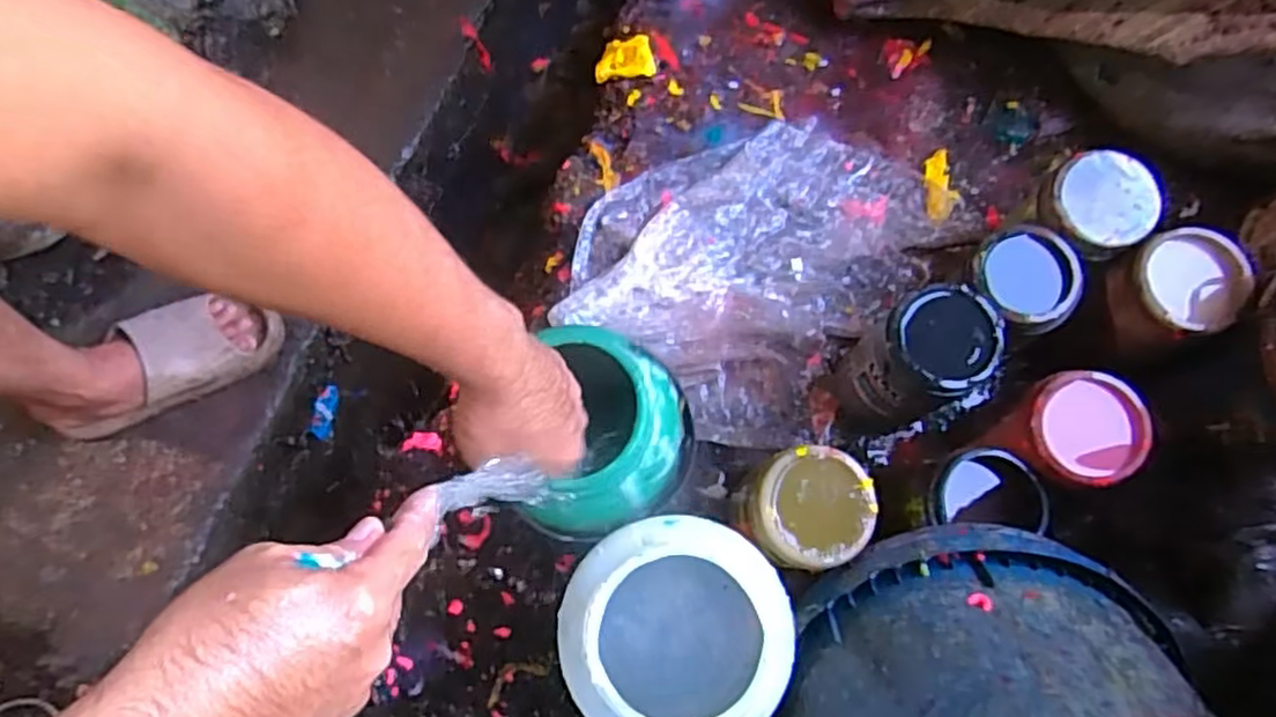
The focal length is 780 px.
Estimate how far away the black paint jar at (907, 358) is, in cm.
69.4
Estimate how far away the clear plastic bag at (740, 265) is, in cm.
80.1
